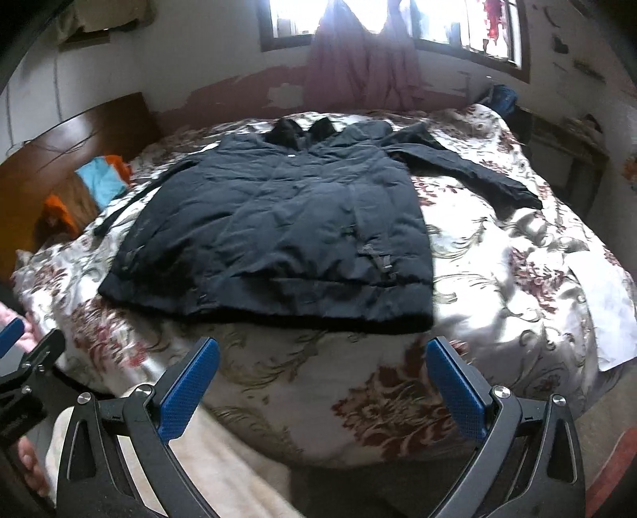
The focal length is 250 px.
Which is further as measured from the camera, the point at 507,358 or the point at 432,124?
the point at 432,124

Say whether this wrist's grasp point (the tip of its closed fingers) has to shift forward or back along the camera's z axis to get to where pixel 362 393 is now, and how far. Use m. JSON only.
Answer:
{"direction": "forward", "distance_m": 0.076}

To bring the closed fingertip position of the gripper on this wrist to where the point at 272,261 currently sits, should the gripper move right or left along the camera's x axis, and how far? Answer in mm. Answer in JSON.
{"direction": "left", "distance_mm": 51}

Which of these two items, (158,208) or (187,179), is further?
(187,179)

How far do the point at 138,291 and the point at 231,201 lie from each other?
191 millimetres

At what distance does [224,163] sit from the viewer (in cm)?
46.2

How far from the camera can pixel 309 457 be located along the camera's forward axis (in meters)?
0.195

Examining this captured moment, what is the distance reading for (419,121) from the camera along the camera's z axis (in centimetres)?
101.6

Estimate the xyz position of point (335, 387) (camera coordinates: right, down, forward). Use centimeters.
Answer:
(1.4, 11.0, 20.9)

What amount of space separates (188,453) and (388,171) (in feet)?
1.637

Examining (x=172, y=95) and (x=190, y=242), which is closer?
(x=190, y=242)

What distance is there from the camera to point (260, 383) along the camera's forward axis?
0.212m

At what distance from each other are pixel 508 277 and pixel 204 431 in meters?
0.381

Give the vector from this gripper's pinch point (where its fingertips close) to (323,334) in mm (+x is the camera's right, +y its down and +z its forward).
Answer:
(2, 26, 99)

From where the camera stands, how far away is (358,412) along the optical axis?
0.200 metres

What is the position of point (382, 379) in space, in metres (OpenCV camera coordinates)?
(0.058, 0.103, 0.208)

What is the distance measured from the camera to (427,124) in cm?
104.4

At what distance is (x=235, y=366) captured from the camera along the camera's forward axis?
0.717 feet

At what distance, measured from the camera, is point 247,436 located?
0.193 metres

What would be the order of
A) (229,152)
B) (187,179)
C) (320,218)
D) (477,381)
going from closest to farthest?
(477,381) → (320,218) → (187,179) → (229,152)

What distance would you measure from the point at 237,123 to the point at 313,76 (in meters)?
0.514

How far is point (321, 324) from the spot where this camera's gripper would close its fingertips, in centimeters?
9.6

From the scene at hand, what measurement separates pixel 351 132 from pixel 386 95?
32.21 inches

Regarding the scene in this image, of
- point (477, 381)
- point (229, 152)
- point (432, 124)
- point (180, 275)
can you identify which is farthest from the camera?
point (432, 124)

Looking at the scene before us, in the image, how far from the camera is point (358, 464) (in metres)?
0.194

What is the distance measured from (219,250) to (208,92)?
150.6cm

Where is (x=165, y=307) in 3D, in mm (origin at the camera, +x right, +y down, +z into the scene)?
(-178, 43, 240)
